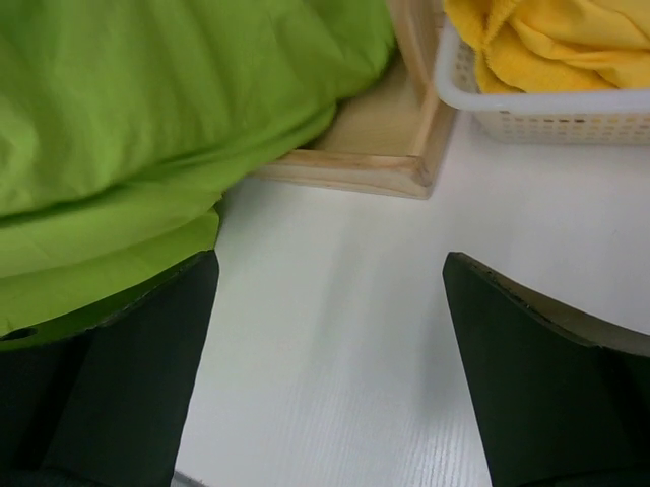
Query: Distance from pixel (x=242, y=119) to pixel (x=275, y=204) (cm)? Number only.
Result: 12.8
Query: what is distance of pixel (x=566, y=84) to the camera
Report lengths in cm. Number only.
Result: 28.0
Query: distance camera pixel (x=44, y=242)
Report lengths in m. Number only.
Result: 0.266
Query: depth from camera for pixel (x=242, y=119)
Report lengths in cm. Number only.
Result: 33.0
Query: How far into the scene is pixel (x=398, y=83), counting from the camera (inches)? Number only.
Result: 16.4
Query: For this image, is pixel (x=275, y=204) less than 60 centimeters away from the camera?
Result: Yep.
